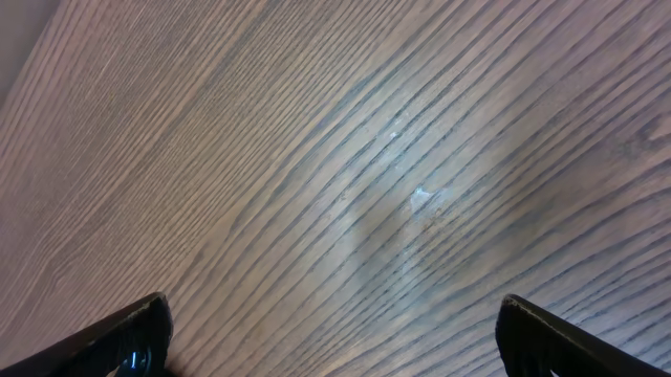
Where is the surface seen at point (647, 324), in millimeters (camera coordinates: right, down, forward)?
(150, 65, 161)

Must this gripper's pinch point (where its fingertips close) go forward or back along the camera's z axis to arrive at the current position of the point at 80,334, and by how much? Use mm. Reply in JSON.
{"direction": "back", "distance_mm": 26}

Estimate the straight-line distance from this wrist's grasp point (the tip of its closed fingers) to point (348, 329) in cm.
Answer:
13.1

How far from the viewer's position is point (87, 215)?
291 mm

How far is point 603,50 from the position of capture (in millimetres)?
162

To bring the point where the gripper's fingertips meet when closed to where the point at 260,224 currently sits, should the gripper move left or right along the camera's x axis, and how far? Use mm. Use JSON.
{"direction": "left", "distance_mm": 49}

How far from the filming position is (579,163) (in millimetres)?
168

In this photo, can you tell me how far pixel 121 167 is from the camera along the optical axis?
274 millimetres

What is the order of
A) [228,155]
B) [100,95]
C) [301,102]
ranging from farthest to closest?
[100,95] → [228,155] → [301,102]

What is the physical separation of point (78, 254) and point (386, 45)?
0.311 m

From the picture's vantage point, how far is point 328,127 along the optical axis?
212 mm

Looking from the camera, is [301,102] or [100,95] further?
[100,95]

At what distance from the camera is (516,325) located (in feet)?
0.281

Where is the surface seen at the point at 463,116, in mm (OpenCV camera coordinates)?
(72, -38, 185)

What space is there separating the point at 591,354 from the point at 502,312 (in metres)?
0.032

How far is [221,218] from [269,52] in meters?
0.119

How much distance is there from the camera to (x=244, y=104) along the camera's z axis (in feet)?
0.759

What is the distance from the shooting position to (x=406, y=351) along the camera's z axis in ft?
0.660

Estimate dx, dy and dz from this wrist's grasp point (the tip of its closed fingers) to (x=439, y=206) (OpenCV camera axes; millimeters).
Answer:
(61, -24, 96)

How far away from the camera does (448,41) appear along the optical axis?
185 mm

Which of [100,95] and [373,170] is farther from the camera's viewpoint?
[100,95]

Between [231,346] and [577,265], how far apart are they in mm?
224

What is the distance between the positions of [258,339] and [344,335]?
65 millimetres

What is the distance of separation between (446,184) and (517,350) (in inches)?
4.49

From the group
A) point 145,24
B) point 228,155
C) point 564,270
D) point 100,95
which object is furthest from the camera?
point 100,95

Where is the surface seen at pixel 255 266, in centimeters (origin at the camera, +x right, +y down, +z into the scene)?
(-5.3, 5.5, 23.5)

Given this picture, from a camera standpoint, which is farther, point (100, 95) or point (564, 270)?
point (100, 95)
